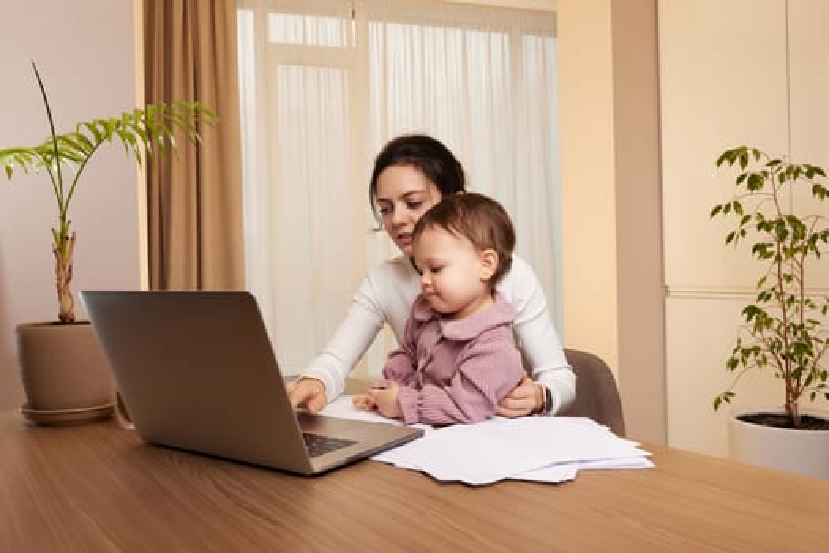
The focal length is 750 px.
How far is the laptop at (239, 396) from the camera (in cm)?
81.6
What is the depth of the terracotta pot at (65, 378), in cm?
114.8
